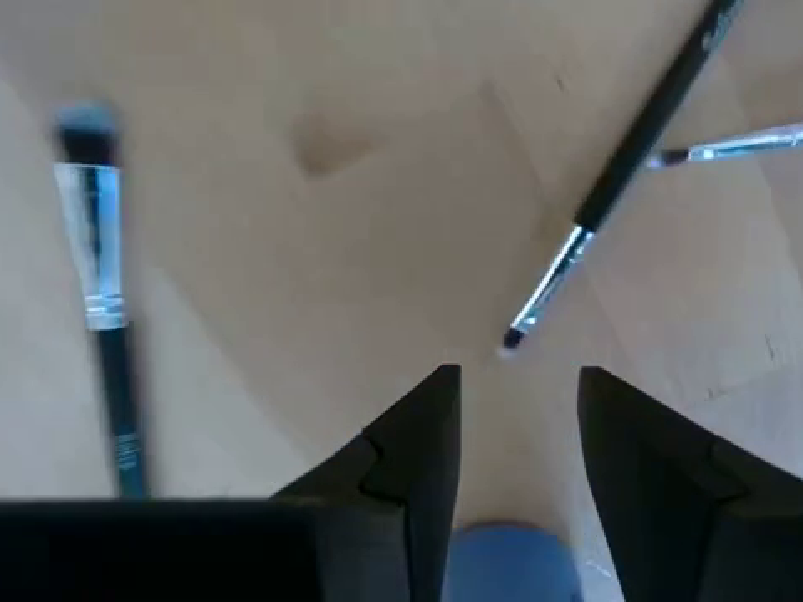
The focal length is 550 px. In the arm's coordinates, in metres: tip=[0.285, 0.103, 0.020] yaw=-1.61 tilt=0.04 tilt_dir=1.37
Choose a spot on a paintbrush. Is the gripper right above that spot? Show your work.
Paintbrush: at (621, 176)
Where the gripper would land: (521, 325)
Gap right in the image ≈ 0.022 m
Gap up in the image ≈ 0.038 m
Image right, in the arm's axes = (cos(yaw), sin(yaw)) = (cos(-1.61), sin(-1.61)) = (-0.039, -0.999)
Image up, in the arm's axes = (-sin(yaw), cos(yaw)) = (0.999, -0.039)
Move = gap right * image right + gap up * image up = 0.022 * (-0.039, -0.999) + 0.038 * (0.999, -0.039) = (0.037, -0.023) m
Target = tip + move = (0.285, 0.103) + (0.037, -0.023) = (0.322, 0.080) m
Distance to move = sqrt(0.037^2 + (-0.023)^2) = 0.044 m
Lined up (within 0.02 m)? 0.044 >= 0.02, so no
